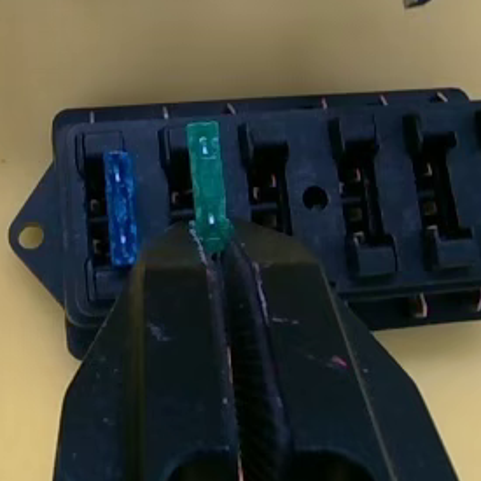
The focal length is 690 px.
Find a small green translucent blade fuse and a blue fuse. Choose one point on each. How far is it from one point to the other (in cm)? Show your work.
Small green translucent blade fuse: pixel (203, 135), depth ~ 11.0 cm
Blue fuse: pixel (118, 161), depth ~ 12.0 cm
Difference across the image ~ 1.5 cm
Depth difference = 12.0 - 11.0 = 1.0 cm
Straight-line distance = sqrt(difference across the image**2 + depth difference**2) = sqrt(1.5**2 + 1.0**2) = 1.8 cm
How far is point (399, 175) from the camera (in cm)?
13.0
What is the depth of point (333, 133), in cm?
13.0
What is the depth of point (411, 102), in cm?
14.7
